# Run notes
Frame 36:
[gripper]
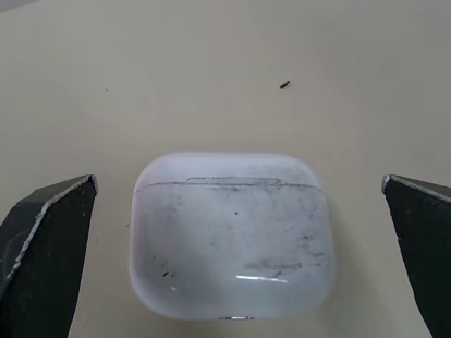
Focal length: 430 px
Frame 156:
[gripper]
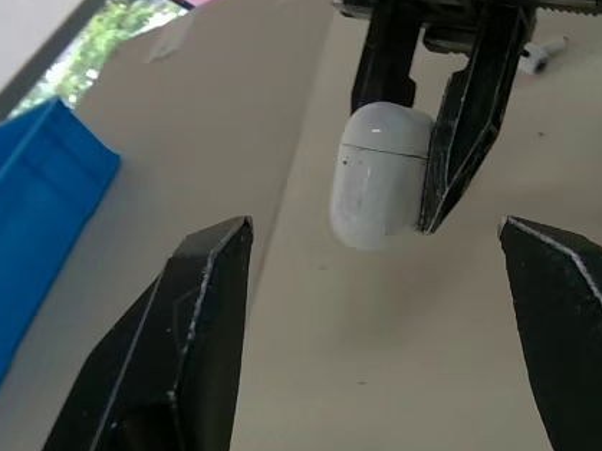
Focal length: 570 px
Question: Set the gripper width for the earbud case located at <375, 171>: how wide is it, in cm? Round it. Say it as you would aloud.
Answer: Three centimetres

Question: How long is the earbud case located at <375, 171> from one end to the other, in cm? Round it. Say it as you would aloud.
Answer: Five centimetres

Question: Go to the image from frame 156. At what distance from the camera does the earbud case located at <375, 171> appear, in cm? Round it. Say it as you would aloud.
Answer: Nineteen centimetres

